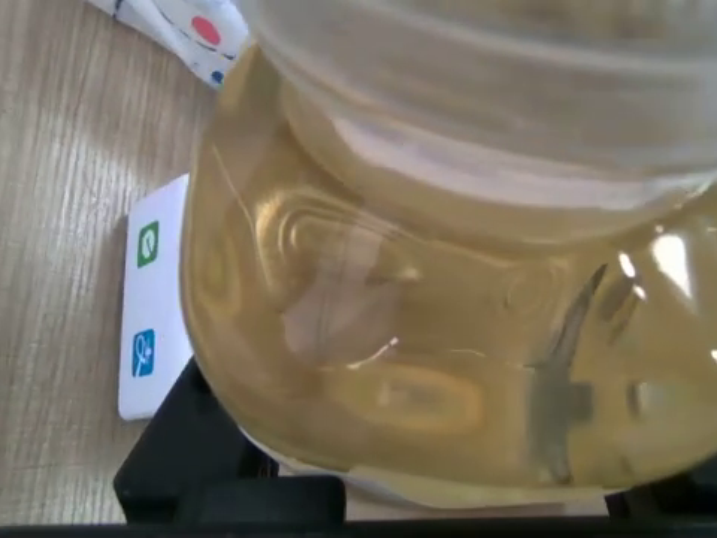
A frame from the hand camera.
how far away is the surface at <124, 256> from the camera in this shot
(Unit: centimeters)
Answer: 22.1 cm
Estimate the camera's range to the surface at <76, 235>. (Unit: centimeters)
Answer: 21.0 cm
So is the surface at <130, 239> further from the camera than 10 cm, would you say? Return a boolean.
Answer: true
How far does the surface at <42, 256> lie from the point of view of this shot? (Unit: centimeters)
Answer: 19.9 cm
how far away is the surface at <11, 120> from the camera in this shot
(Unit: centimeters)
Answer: 20.4 cm
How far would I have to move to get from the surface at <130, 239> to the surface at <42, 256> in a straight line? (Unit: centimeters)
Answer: 3.3 cm
